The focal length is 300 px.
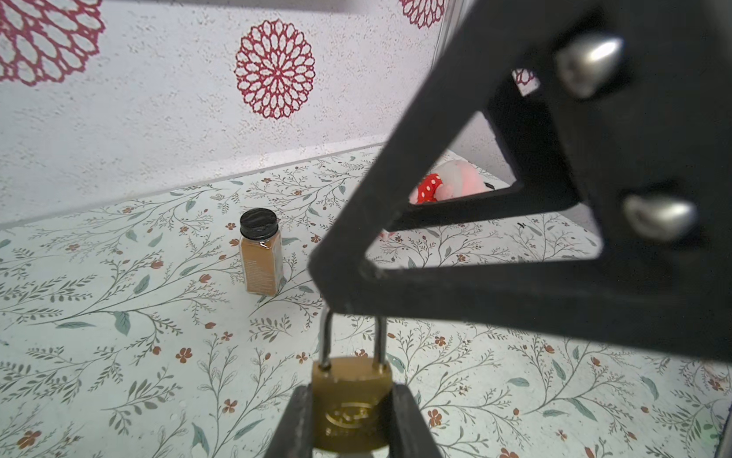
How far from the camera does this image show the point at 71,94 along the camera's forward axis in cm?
41.9

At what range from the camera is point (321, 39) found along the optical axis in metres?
0.61

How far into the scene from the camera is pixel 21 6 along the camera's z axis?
35.1 cm

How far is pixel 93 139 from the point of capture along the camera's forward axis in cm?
46.2

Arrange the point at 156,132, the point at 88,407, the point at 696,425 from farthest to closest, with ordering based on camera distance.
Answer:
the point at 156,132 → the point at 696,425 → the point at 88,407

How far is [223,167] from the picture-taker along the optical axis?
61.0 centimetres

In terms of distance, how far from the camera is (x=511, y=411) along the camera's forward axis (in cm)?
32.6

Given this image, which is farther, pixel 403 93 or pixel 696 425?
pixel 403 93

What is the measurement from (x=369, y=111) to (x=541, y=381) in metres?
0.65

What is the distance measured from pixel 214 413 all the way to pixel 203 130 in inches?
18.72

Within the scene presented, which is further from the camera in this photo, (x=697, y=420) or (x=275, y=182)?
(x=275, y=182)

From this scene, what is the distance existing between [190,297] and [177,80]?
1.173 ft

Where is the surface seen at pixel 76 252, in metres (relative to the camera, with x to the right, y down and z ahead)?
(-0.409, 0.031, 0.395)

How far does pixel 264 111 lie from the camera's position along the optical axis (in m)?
0.61

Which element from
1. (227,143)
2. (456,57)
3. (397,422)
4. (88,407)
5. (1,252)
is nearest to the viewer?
(456,57)

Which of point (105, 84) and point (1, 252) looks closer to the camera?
point (1, 252)

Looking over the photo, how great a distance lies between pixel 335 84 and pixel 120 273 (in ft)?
1.76

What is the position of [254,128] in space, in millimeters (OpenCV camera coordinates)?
(-239, -200, 618)

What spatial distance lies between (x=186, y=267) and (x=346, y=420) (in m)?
0.41

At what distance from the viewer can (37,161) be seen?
430 millimetres

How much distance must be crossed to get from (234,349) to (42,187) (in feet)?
1.42

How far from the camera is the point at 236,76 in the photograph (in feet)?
1.79

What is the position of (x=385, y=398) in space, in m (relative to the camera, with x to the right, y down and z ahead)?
(0.005, 0.047, 0.088)
